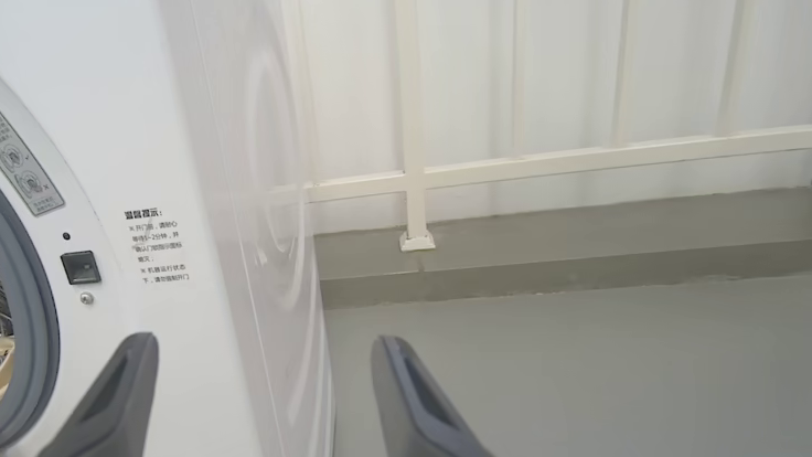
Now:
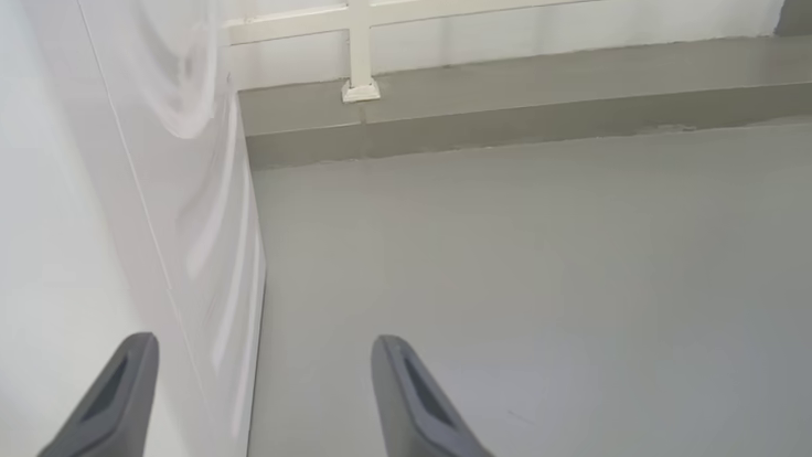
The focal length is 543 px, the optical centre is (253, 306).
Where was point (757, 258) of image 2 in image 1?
[811, 406]
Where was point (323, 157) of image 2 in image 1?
[385, 298]
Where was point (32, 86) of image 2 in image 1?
[217, 311]
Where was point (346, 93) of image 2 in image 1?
[404, 243]
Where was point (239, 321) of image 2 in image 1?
[319, 456]
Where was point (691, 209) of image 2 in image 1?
[742, 356]
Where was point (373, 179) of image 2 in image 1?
[433, 319]
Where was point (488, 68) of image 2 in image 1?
[535, 220]
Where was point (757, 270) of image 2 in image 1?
[811, 419]
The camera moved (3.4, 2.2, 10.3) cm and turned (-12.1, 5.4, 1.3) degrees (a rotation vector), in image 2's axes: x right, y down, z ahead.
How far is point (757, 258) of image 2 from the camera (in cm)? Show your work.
In image 1: (811, 406)
Lens distortion: too large to triangulate
Depth by eye ≈ 67.8 cm
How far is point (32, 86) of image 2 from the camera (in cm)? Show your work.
In image 1: (217, 311)
Lens distortion: small
Corrected for the turn = (217, 311) rotated by (12.1, -5.4, -1.3) degrees = (162, 196)
Shift in x = 162 - 32 = 130 px
Pixels from centre = 162 - 253 = -91 px
Depth = (focal length · move right - pixels from centre · move ahead) / shift = (543 · 3.4 - (-91) · 10.3) / 130 = (1846.2 - (-937.3)) / 130 = 2783.5 / 130 = 21.4 cm
